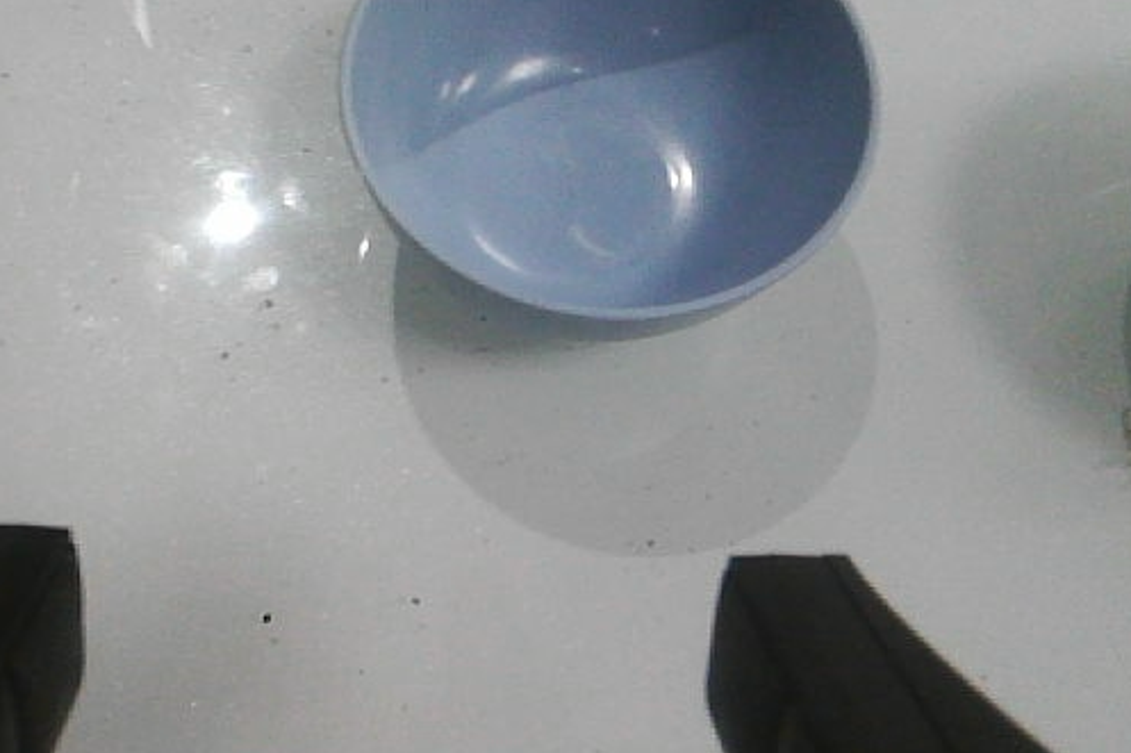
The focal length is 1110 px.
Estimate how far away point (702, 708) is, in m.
0.277
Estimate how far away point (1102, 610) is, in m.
0.285
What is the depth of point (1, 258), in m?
0.325
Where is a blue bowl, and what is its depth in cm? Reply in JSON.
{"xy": [608, 83], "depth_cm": 33.7}
